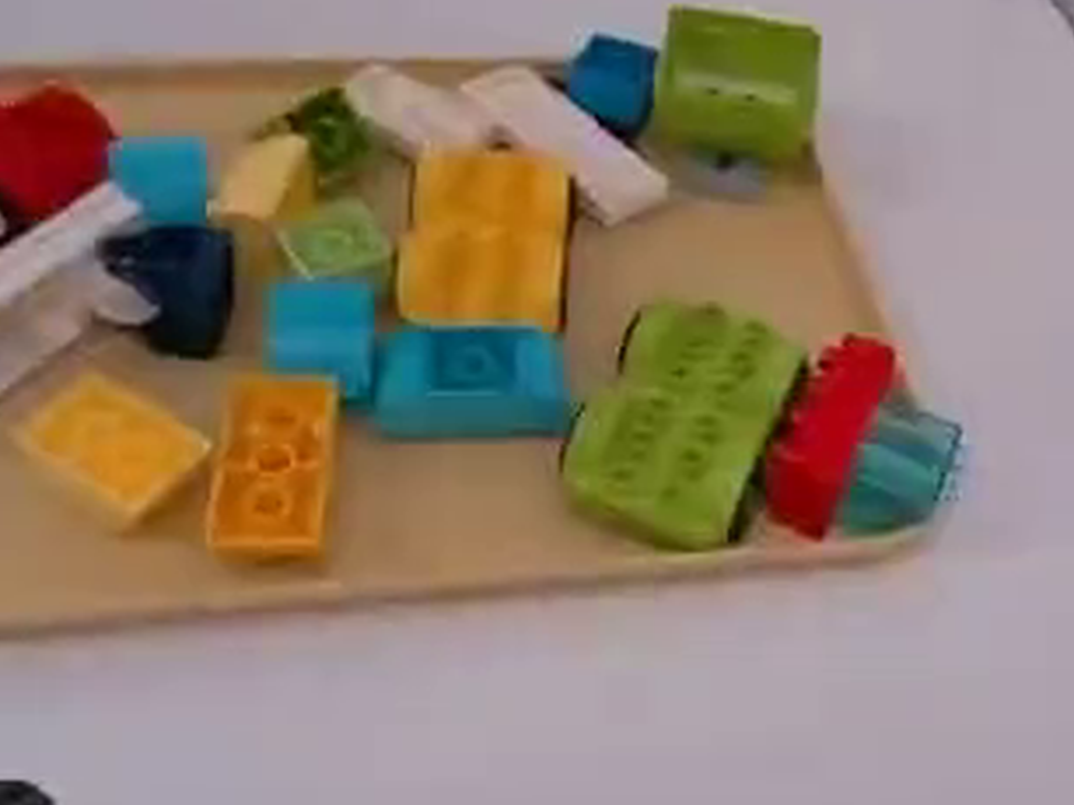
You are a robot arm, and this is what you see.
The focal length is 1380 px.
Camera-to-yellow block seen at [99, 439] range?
0.41 m.

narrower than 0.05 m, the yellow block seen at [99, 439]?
Yes.

